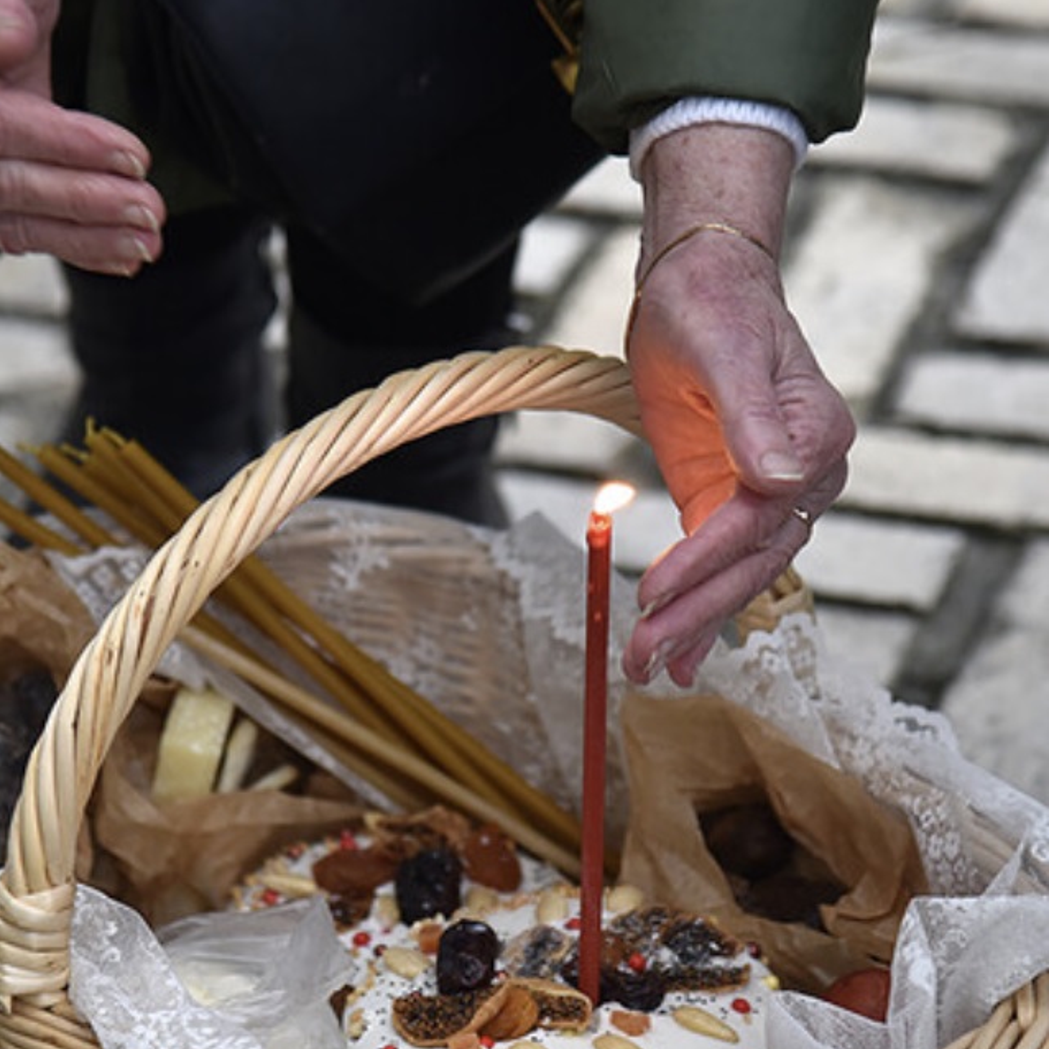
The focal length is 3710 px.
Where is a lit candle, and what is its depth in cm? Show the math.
Position in the image: (597, 734)
Opposite edges: (587, 995), (602, 487)
Size in pixels = √((602 − 587)² + (995 − 487)²) = 508 px
True size ≈ 17.4 cm
Depth = focal length × true size / size in pixels = 3710 × 17.4 / 508 = 127.1 cm
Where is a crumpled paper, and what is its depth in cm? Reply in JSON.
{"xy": [124, 821], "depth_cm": 140.1}
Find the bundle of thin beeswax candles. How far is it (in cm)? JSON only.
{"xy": [288, 622], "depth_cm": 147.3}
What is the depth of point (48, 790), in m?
1.199
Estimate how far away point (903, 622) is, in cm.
178.8
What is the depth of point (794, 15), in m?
1.277
